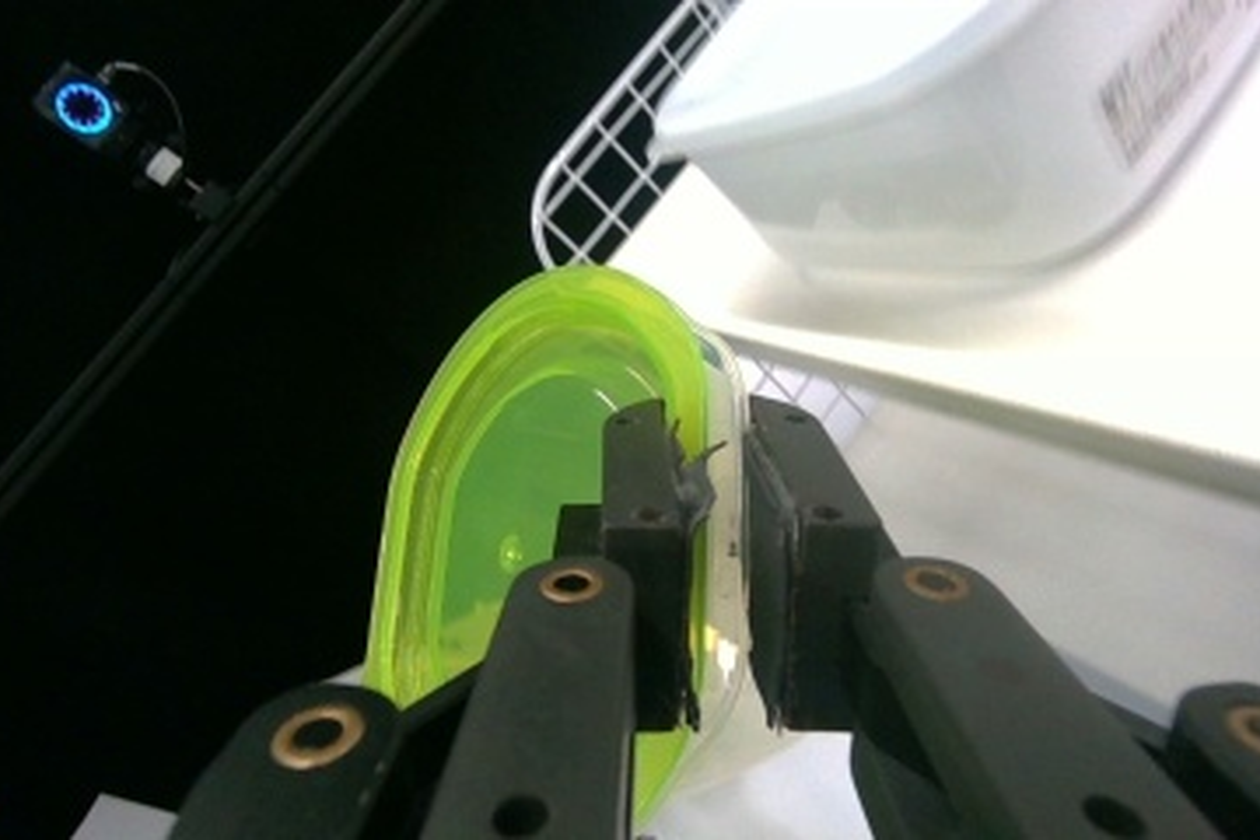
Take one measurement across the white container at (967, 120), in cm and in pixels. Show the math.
Real size ≈ 12.7 cm
Opposite edges: (649, 148), (1191, 148)
Size in the image = 1191 - 649 = 542 px
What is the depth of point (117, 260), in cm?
98.6
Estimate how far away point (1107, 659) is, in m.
0.286
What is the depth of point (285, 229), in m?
1.058
